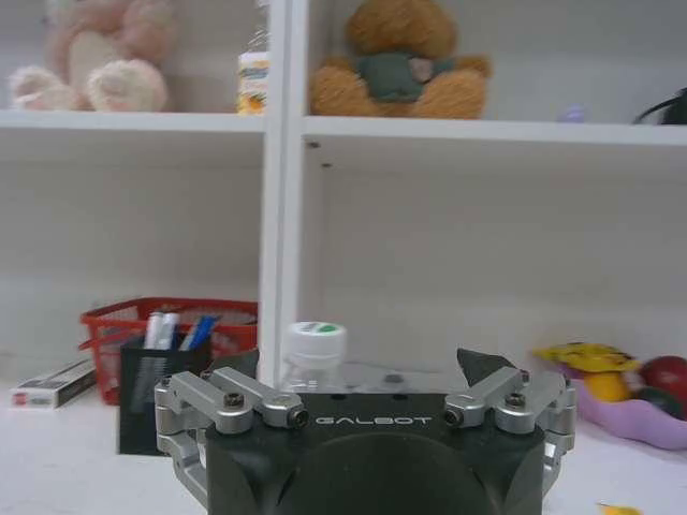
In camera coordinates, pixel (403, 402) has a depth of 136 millimetres.
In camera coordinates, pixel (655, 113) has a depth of 614 millimetres.
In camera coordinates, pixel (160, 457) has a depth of 414 millimetres.
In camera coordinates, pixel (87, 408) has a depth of 521 millimetres.
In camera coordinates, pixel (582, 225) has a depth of 636 millimetres.
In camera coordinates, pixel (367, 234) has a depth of 662 millimetres.
